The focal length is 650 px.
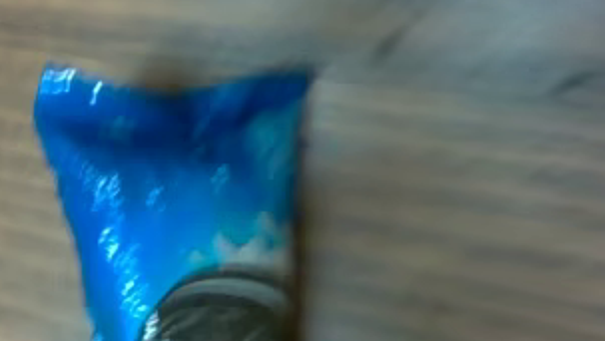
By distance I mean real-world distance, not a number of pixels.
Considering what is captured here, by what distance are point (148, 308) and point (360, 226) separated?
0.188 ft

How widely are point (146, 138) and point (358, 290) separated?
0.220 feet

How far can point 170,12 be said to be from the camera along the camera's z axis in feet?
0.53

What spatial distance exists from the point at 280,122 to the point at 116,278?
53mm

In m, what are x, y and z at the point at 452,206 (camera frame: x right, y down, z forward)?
(0.035, 0.009, 0.161)

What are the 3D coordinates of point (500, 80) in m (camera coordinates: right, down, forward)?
(0.044, -0.020, 0.156)

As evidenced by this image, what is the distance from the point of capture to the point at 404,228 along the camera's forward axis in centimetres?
16.3

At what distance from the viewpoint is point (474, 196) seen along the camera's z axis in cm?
16.0

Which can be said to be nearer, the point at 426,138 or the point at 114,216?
the point at 114,216

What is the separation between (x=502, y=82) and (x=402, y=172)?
3.0 centimetres

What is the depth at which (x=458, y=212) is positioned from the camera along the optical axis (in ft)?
0.53

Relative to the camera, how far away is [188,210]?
13.5 cm

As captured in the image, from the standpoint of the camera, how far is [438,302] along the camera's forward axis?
0.17 metres

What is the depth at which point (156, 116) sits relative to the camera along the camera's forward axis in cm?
14.0

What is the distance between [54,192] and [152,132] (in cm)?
5.0

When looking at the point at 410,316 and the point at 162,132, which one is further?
the point at 410,316

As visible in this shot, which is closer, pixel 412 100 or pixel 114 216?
pixel 114 216

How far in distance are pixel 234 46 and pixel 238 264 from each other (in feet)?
0.18

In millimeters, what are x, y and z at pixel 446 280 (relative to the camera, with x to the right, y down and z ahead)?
(34, 27, 164)

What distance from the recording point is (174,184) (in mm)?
134

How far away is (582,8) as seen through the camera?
0.15 meters
